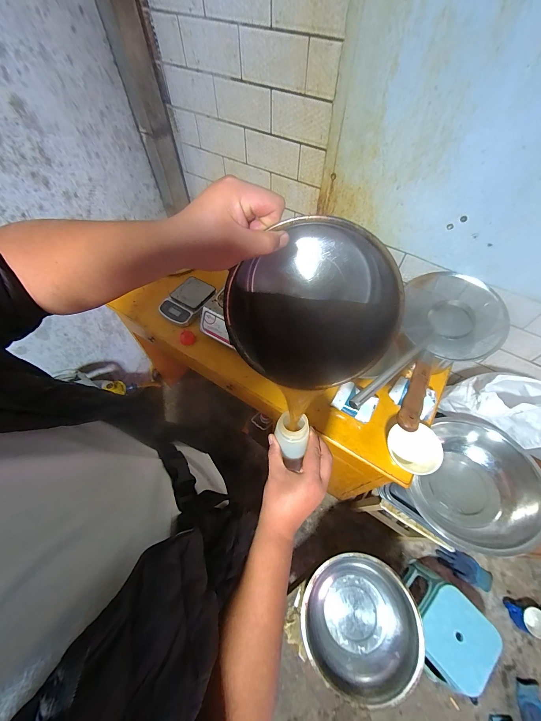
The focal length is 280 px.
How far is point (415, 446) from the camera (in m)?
0.704
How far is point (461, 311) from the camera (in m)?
0.778
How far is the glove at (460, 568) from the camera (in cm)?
125.3
